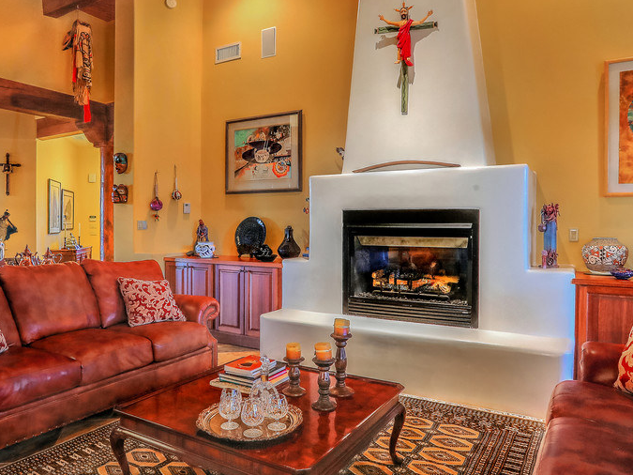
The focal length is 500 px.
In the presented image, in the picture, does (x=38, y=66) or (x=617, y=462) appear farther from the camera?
(x=38, y=66)

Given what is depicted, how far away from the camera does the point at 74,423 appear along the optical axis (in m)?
3.10

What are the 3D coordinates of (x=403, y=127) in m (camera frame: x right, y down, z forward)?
(0.73, -0.93, 4.21)

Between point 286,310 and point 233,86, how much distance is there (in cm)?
277

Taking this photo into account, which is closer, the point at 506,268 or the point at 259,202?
the point at 506,268

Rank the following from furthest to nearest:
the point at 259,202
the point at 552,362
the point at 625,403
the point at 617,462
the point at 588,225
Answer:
the point at 259,202 > the point at 588,225 > the point at 552,362 > the point at 625,403 > the point at 617,462

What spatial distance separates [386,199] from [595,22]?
83.6 inches

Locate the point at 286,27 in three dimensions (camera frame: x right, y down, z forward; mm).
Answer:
(-333, -2301, 5394)

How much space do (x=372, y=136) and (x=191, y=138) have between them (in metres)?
2.58

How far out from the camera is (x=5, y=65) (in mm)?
5554

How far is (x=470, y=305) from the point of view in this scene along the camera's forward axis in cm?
395

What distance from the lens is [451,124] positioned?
4018 millimetres

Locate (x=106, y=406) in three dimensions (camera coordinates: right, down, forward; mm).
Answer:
(-1287, 1031, 3054)

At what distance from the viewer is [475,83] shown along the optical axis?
3979 mm

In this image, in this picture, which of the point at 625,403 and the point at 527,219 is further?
the point at 527,219

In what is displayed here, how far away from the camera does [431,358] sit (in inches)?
146

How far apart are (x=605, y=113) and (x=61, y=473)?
4330mm

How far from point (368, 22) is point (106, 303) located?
320 cm

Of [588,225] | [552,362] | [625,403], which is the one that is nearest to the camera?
[625,403]

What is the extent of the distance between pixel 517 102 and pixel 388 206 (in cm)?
140

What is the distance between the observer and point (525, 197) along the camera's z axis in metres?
3.70

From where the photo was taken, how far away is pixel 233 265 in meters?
5.06

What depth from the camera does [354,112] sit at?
4437mm
